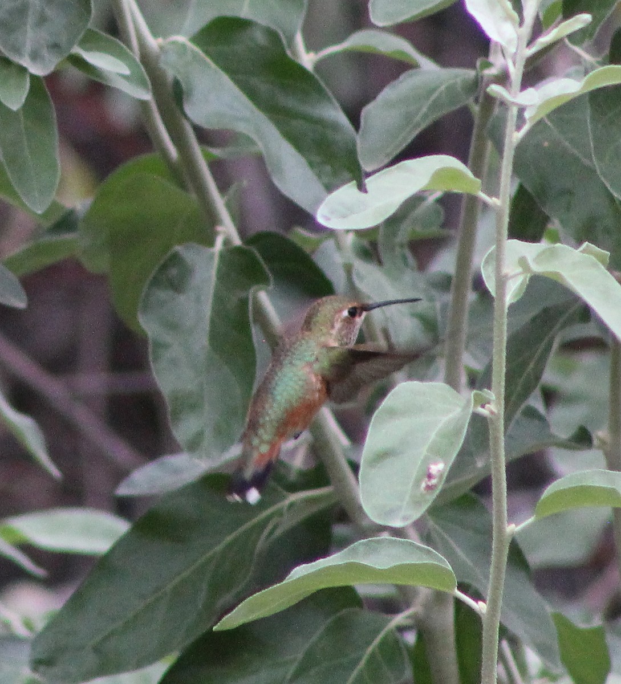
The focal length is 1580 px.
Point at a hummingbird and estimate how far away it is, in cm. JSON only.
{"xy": [308, 383], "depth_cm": 50.9}
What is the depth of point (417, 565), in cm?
37.8
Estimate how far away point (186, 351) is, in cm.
45.2
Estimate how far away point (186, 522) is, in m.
0.494
